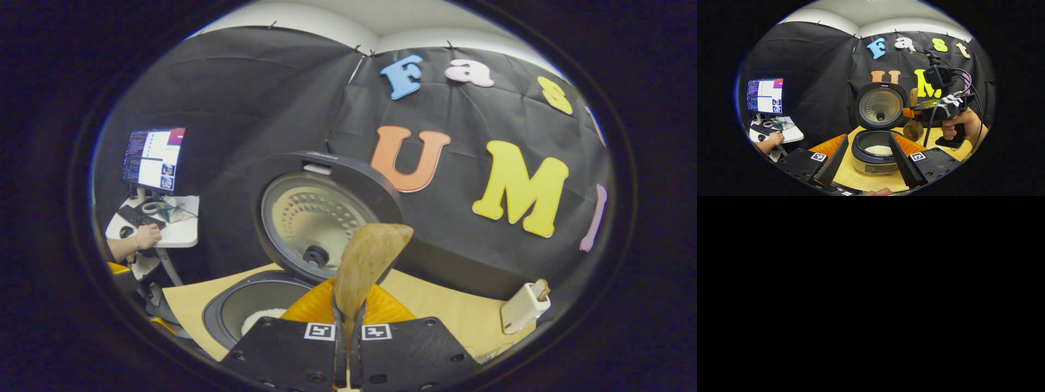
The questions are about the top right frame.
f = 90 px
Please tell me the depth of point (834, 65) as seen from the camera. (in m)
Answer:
0.824 m
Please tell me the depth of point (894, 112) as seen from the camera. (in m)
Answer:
0.381 m
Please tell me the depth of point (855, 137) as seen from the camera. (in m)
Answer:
0.308 m
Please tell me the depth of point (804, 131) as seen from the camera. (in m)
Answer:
0.622 m
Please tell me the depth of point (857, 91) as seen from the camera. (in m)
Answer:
0.929 m
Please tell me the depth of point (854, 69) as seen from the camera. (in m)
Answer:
0.953 m
